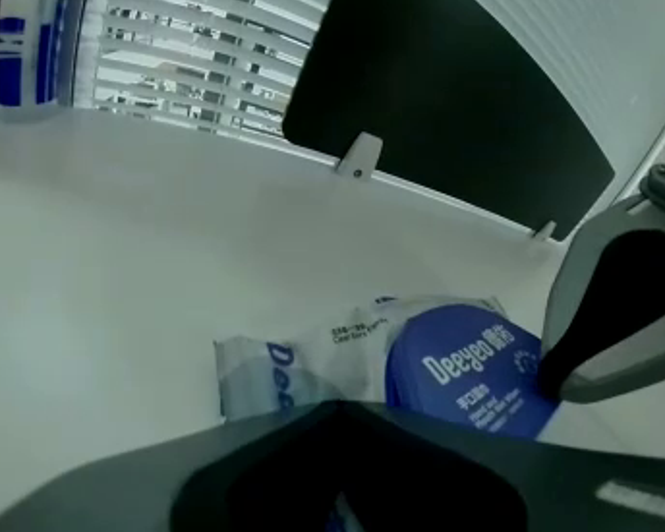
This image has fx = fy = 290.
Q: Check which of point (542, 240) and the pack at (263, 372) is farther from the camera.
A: point (542, 240)
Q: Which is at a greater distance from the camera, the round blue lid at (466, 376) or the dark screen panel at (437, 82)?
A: dark screen panel
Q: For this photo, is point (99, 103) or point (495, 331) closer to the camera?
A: point (495, 331)
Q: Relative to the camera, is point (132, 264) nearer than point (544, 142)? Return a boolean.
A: True
